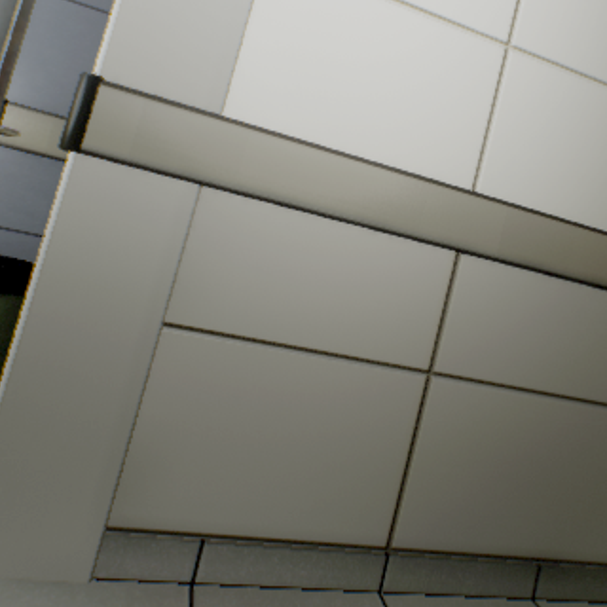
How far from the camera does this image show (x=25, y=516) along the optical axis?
1.62m

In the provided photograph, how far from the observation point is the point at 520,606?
1857 mm

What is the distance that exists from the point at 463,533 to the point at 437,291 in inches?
28.6

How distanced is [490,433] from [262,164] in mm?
1033

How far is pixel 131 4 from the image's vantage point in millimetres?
1468

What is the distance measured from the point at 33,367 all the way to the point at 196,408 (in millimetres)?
378

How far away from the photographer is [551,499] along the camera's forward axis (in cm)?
189

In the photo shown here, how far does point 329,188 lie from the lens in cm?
159

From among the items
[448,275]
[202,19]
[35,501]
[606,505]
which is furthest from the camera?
[606,505]

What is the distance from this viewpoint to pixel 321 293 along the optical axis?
1.68 metres

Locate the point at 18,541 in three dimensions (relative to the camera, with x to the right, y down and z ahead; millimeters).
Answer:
(-615, 514, 1622)

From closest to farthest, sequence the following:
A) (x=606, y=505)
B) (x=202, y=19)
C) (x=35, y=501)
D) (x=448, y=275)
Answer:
(x=202, y=19), (x=35, y=501), (x=448, y=275), (x=606, y=505)

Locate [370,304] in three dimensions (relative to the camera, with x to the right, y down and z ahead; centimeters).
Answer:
(20, 0, 171)

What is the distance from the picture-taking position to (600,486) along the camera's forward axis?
6.29 feet

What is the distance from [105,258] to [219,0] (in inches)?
27.1

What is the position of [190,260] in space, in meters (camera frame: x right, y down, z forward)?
(-0.27, -0.12, 1.61)

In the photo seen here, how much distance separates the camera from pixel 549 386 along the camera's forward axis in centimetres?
184

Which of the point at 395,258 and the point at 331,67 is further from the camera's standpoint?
the point at 395,258

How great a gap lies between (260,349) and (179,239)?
354 millimetres

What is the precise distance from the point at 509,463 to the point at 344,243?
2.78 ft

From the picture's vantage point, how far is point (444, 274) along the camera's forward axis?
1.73m

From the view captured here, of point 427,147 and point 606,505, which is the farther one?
point 606,505

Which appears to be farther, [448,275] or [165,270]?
[448,275]
